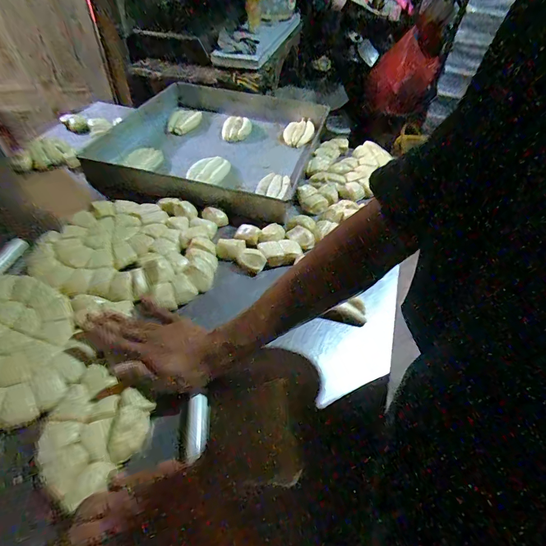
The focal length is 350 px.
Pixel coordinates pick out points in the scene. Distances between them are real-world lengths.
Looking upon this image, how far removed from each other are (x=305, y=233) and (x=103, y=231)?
0.354 m

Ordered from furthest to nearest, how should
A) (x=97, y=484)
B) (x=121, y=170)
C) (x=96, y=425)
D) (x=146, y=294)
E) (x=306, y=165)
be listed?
(x=306, y=165)
(x=121, y=170)
(x=146, y=294)
(x=96, y=425)
(x=97, y=484)

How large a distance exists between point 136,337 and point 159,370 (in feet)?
0.207

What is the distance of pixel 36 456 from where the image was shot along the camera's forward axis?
382 mm

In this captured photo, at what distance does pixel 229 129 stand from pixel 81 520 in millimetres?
835

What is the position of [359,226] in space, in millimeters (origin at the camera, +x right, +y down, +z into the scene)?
(92, -50, 377)

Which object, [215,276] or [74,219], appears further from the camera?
[74,219]

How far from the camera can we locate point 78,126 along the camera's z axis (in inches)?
35.88

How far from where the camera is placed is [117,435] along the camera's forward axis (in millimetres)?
384

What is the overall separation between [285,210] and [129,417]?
431mm

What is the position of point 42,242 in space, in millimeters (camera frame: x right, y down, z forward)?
(-384, -51, 589)

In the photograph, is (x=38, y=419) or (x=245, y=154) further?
(x=245, y=154)

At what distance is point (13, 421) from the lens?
1.325ft

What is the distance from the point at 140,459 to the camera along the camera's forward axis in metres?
0.380

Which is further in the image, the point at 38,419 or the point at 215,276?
the point at 215,276

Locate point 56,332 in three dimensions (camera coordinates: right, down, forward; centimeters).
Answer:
(-29.2, 8.0, 47.6)

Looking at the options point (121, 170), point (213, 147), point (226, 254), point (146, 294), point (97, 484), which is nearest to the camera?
point (97, 484)

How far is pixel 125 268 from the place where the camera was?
0.560m

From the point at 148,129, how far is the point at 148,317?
0.622 metres

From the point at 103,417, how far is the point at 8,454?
3.91 inches

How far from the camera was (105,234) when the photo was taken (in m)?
0.606

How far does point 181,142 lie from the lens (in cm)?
87.2

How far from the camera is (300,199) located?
697mm
